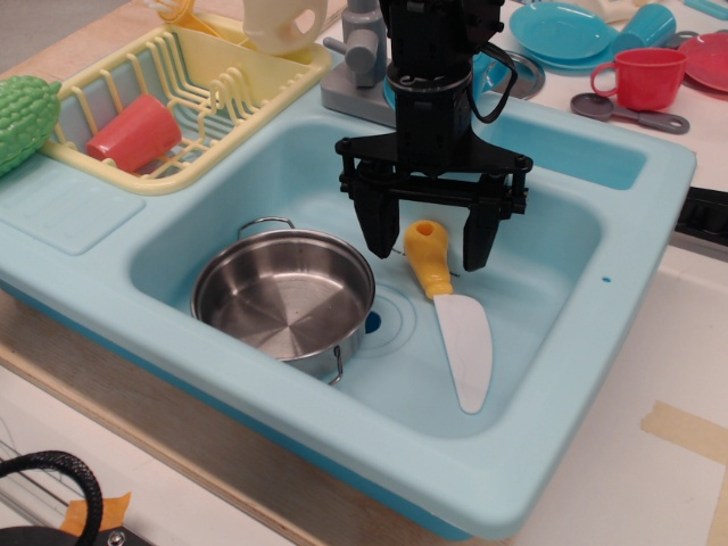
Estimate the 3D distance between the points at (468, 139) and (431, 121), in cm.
3.9
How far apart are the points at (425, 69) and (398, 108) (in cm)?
2.5
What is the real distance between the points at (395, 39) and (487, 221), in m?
0.10
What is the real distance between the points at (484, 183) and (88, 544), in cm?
23.9
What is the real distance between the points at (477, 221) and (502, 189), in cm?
2.0
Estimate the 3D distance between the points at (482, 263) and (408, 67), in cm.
11.4
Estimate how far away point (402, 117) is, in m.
0.34
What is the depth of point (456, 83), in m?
0.31
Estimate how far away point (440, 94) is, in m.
0.31
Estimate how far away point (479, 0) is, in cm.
30.0
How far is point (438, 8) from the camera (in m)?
0.29
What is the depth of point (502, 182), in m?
0.35
